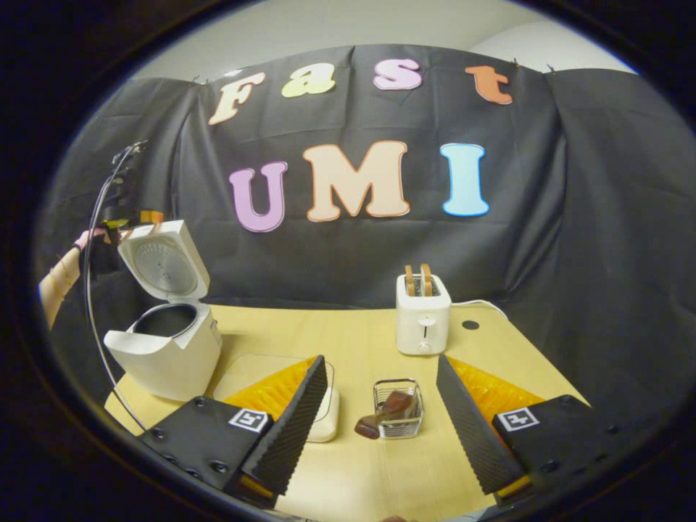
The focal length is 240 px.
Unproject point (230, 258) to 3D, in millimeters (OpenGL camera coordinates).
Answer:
(-505, 15, -904)

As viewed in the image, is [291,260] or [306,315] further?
[291,260]

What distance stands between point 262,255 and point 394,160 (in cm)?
63.1

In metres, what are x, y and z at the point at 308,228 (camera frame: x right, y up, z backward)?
(-0.144, 0.131, -0.828)

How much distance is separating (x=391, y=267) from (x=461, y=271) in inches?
9.85

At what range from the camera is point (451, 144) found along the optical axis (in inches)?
26.55

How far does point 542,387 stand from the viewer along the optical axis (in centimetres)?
29.5

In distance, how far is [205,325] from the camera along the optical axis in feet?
1.51

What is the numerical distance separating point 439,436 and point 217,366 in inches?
21.09

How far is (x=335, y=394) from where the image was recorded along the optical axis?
37.2 cm

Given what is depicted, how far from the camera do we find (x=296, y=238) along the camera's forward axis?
2.771 feet

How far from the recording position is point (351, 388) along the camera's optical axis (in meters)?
0.42

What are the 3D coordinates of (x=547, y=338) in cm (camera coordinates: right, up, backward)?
(79.8, -36.6, -64.1)

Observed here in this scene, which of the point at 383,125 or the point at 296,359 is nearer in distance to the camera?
the point at 296,359

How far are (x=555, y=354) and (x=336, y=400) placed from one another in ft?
2.85

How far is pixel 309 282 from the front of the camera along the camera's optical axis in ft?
2.89

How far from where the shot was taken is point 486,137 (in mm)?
642

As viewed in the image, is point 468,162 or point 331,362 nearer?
point 331,362

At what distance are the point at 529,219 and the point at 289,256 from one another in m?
0.91

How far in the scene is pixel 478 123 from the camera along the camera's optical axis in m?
0.64

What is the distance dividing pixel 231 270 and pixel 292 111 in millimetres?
776
